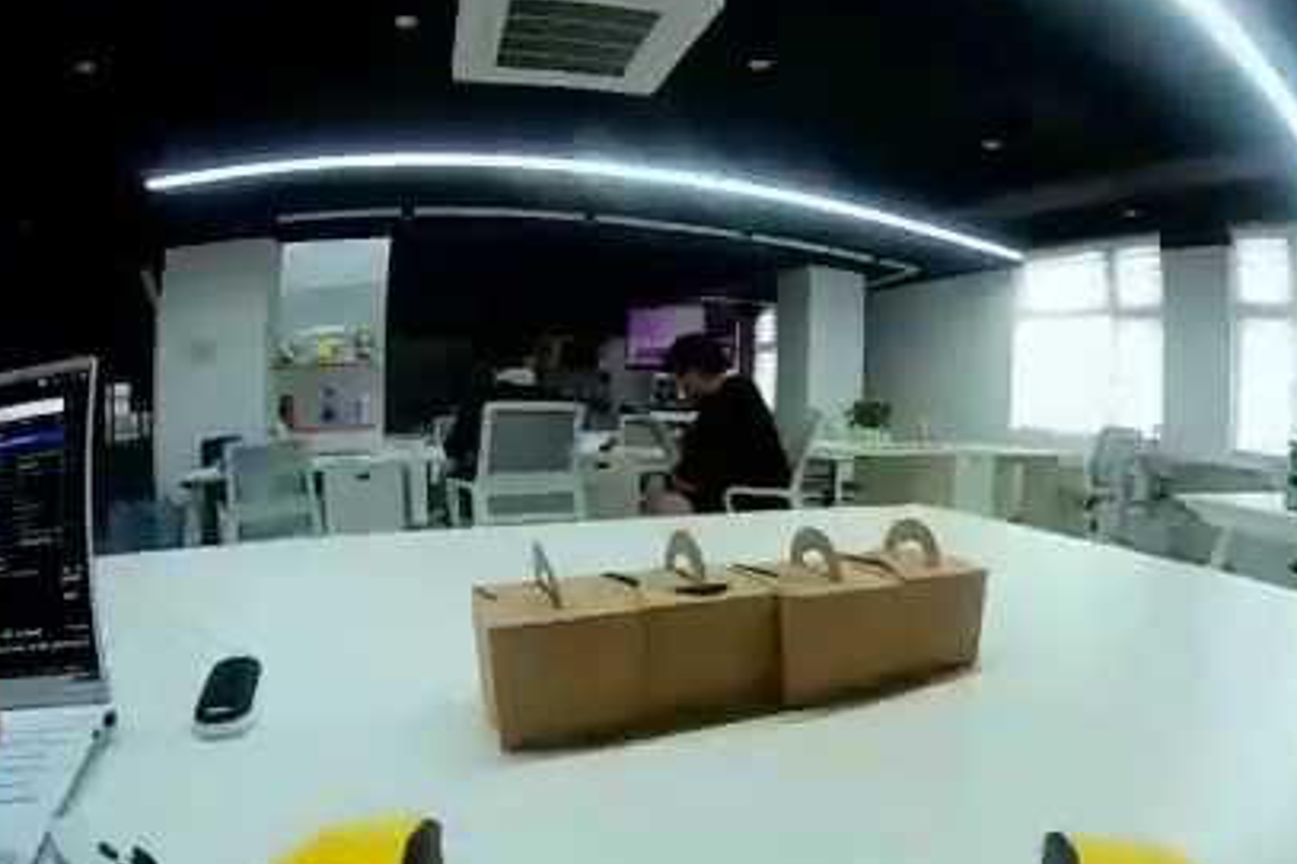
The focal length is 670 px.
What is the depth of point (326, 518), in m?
2.749
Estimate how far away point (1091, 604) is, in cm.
70.4
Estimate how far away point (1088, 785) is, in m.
0.334
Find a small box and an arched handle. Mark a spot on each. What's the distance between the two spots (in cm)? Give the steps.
Small box: pixel (559, 642), depth ≈ 38.5 cm
Arched handle: pixel (814, 546), depth ≈ 49.7 cm
Gap in the image plane ≈ 17.2 cm
Depth gap = 49.7 - 38.5 = 11.2 cm
Total distance = sqrt(gap in the image plane^2 + depth gap^2) = sqrt(17.2^2 + 11.2^2) = 20.5 cm
